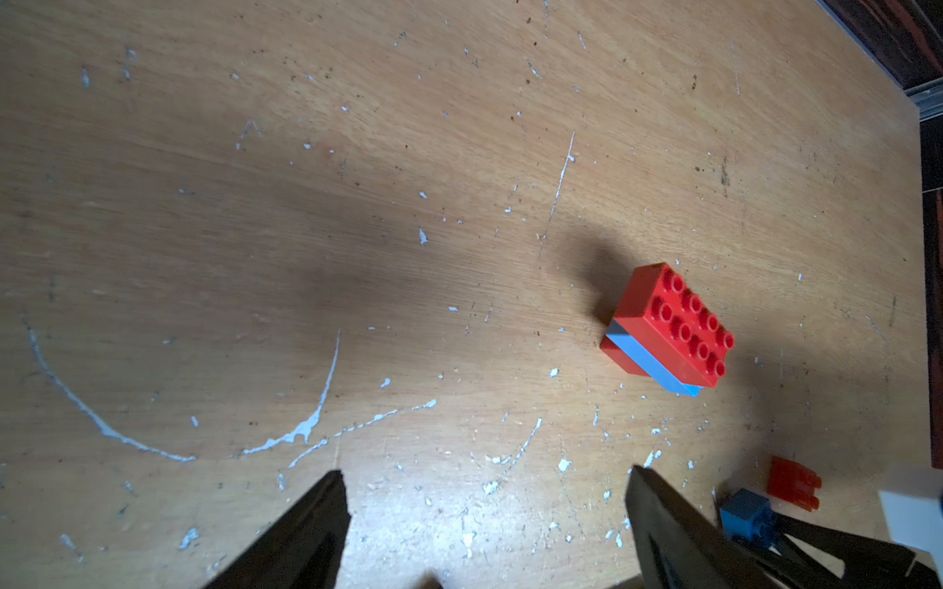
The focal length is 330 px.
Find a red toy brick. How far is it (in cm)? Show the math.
Location: (663, 313)
Opposite edges: (629, 281), (725, 369)
Size in the image = √((725 - 629)² + (369 - 281)²) = 130 px
Physical size ≈ 7.0 cm
Depth = focal length · physical size / size in the image = 330 · 7.0 / 130 = 17.8 cm
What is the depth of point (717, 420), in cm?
26.9
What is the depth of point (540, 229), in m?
0.205
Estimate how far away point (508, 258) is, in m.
0.195
